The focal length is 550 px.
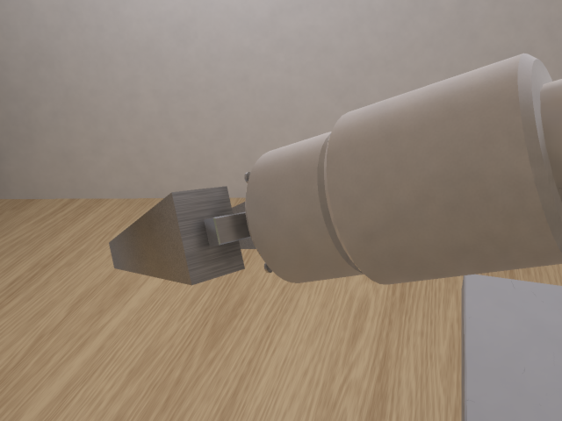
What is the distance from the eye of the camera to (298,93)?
228.5 cm

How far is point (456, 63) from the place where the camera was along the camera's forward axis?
2.22 metres

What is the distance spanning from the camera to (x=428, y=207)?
17.4 cm

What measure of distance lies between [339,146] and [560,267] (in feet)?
6.60

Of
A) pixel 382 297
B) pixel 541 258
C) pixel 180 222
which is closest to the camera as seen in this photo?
pixel 541 258

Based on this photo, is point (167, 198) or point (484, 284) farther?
point (484, 284)

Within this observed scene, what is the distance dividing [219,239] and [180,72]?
2157 mm

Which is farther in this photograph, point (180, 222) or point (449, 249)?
point (180, 222)

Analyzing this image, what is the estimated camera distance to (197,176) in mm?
2461

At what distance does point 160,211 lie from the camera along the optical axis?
8.58 inches

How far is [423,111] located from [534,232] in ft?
0.17

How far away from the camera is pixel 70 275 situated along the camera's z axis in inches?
76.47

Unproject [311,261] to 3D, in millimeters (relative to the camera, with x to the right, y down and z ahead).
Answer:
(12, 20, 216)

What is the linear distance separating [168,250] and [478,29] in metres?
2.23

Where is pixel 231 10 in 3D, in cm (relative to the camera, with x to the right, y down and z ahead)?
(-19.3, -77.9, 214.5)

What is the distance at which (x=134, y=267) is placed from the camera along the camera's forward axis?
0.25 metres

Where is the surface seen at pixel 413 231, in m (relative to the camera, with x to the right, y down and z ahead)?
(0.043, 0.007, 0.181)

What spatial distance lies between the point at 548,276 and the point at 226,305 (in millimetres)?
1098

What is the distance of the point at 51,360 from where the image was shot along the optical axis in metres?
1.55

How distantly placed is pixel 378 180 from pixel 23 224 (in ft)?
7.85

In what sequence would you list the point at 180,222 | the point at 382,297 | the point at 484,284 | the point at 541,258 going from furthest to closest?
the point at 382,297 → the point at 484,284 → the point at 180,222 → the point at 541,258

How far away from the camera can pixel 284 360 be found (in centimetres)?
153.7

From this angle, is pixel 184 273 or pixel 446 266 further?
pixel 184 273
